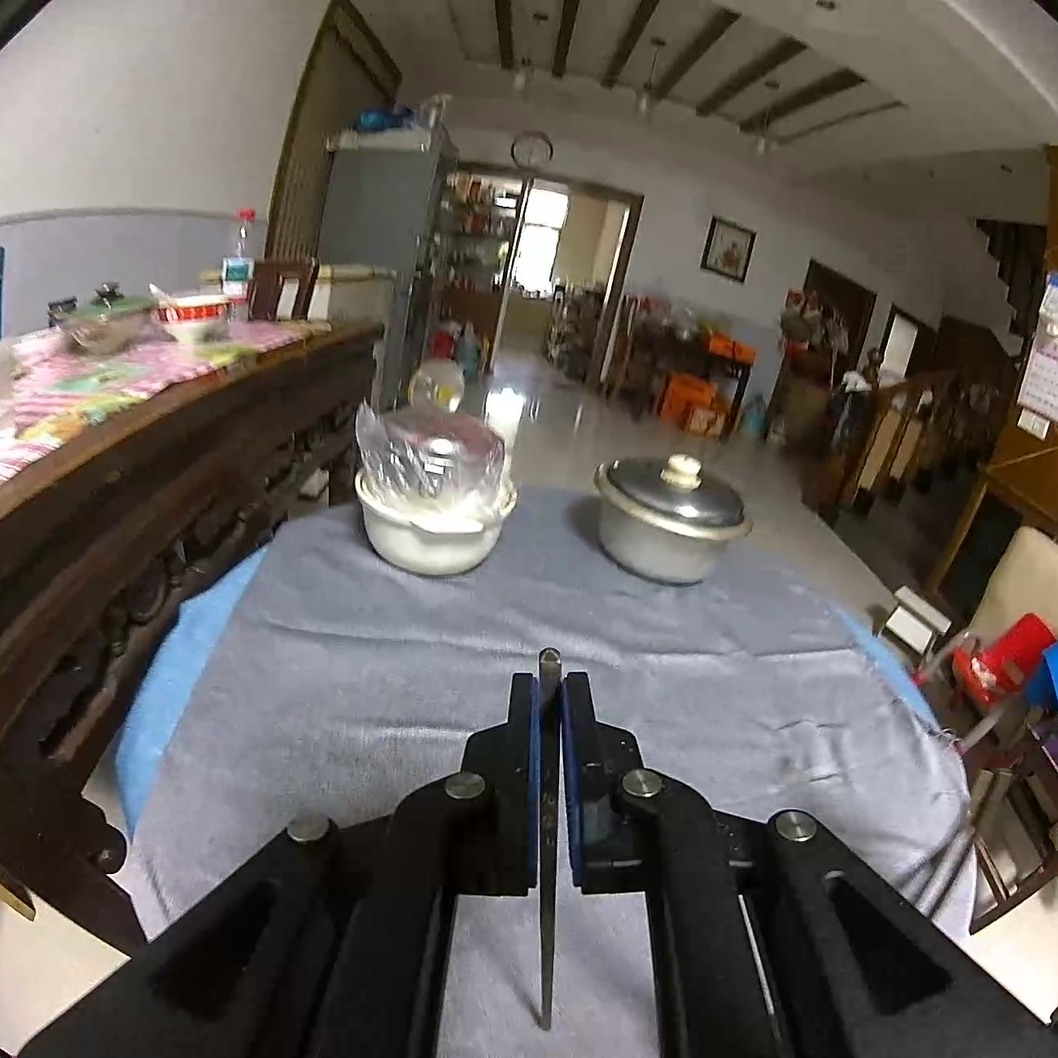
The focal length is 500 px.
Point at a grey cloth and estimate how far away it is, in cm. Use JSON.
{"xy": [461, 692], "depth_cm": 41.1}
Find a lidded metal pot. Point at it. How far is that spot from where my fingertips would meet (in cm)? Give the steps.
Where the fingertips would meet: at (539, 688), depth ≈ 13.1 cm
Lidded metal pot: at (669, 522), depth ≈ 57.4 cm
Ahead = object depth − fingertip depth = 57.4 − 13.1 = 44.3 cm
Right of the fingertips ≈ 15.1 cm
Down from the fingertips ≈ -7.7 cm
Total distance = √(ahead² + right² + down²) = √(44.3² + 15.1² + (-7.7)²) = 47.4 cm
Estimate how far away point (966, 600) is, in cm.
172.0
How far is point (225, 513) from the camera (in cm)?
46.2
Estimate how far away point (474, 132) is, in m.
3.27
